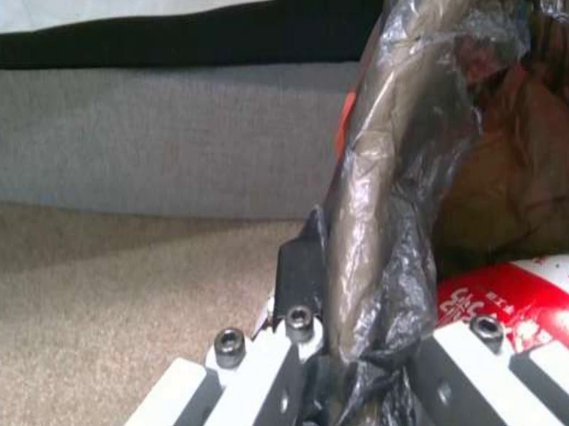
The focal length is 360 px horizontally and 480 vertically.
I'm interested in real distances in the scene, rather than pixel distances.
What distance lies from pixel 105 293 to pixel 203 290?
11.9 centimetres

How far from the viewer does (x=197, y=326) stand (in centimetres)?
44.9

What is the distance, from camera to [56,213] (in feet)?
1.614

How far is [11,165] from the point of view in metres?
0.445

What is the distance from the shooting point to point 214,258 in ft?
1.635

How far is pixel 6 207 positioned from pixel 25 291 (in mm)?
106

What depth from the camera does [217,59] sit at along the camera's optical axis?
1.298 feet

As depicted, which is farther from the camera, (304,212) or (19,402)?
(304,212)

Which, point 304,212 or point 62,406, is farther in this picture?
point 304,212

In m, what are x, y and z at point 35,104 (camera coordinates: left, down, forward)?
(0.267, -0.088, 0.395)

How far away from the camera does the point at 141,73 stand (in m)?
0.386

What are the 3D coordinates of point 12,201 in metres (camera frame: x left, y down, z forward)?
(0.359, -0.011, 0.485)

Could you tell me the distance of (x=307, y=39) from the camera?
401 mm

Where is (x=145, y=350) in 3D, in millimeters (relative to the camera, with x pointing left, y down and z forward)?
(163, 121, 426)

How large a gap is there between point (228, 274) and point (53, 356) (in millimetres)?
208

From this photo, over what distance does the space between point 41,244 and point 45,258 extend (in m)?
0.016

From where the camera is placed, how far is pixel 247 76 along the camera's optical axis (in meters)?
0.412

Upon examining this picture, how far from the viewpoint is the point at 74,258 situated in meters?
0.466

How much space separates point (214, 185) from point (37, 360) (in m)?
0.247

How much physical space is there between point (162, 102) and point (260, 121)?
0.111 meters
